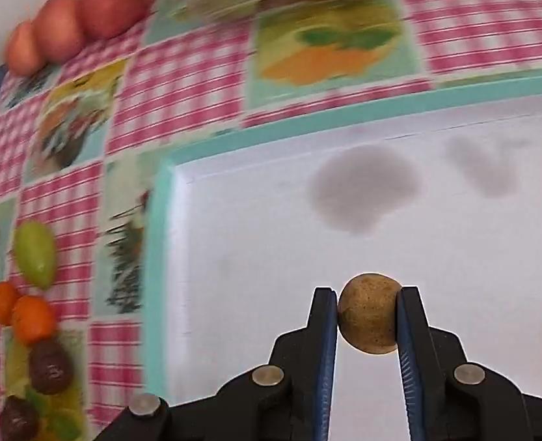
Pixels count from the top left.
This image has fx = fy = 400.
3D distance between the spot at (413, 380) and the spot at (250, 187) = 0.173 m
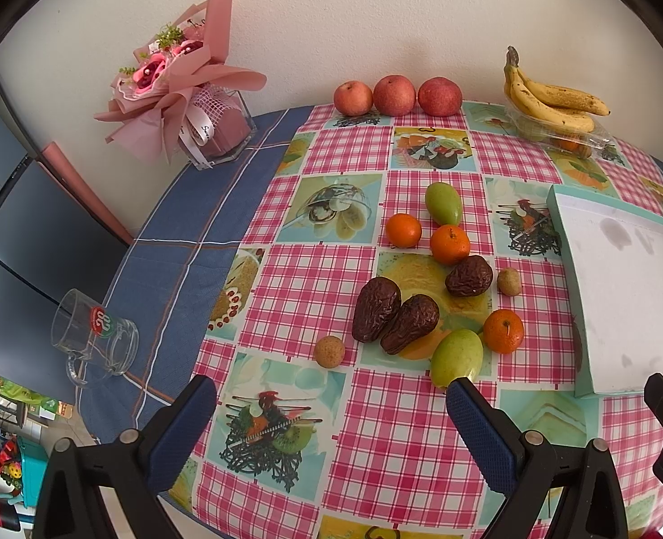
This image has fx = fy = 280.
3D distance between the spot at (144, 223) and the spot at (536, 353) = 0.637 m
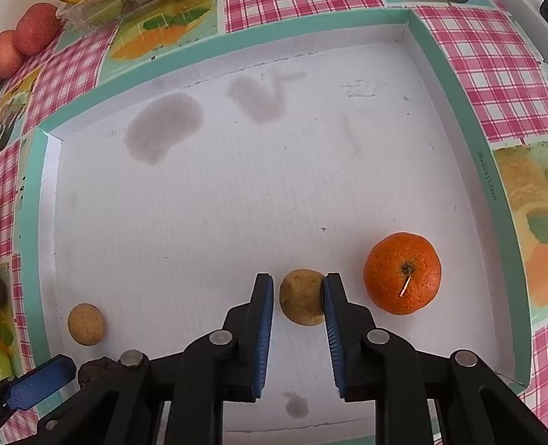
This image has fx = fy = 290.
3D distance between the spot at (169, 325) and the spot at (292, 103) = 0.147 m
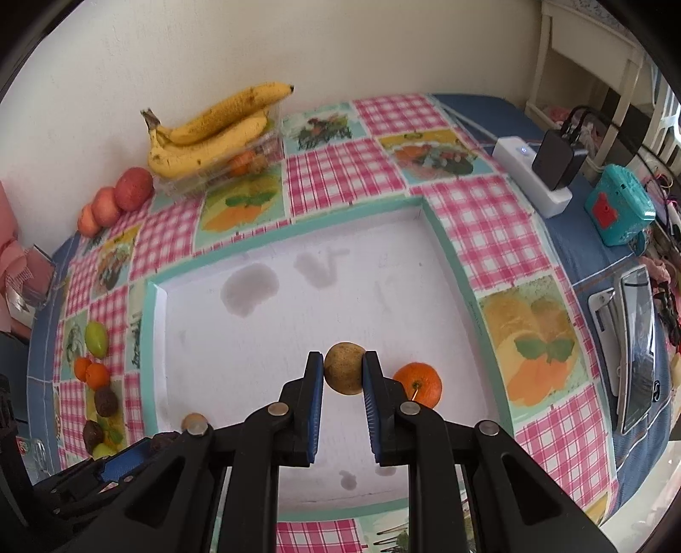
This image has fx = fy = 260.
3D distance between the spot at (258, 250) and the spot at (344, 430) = 0.173 m
